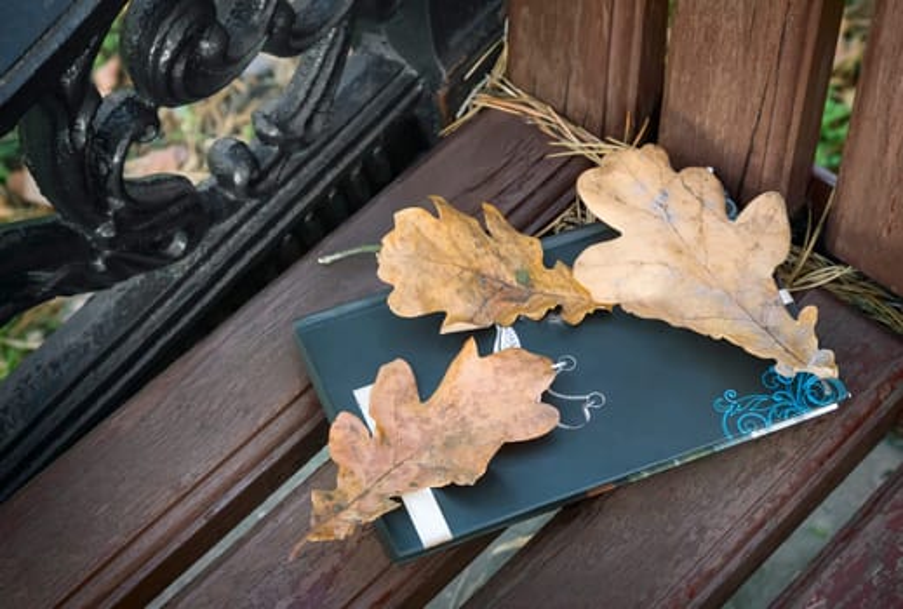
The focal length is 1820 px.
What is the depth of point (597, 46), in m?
0.746
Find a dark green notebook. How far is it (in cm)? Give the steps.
Location: (599, 399)
Edges: (317, 388), (834, 404)
Size in the image = √((834 − 317)² + (404 − 388)²) = 517 px
True size ≈ 19.2 cm
Depth = focal length × true size ÷ size in the image = 1820 × 19.2 ÷ 517 = 67.6 cm
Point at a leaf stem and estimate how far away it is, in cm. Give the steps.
Location: (348, 253)
Edges: (317, 261), (381, 246)
Size in the image = √((381 − 317)² + (261 − 246)²) = 66 px
True size ≈ 2.7 cm
Depth = focal length × true size ÷ size in the image = 1820 × 2.7 ÷ 66 = 74.5 cm
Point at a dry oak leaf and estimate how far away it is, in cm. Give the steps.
Location: (696, 260)
Edges: (585, 173), (836, 368)
Size in the image = √((836 − 585)² + (368 − 173)²) = 318 px
True size ≈ 12.0 cm
Depth = focal length × true size ÷ size in the image = 1820 × 12.0 ÷ 318 = 68.7 cm
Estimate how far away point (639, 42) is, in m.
0.733
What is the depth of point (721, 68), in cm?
70.5
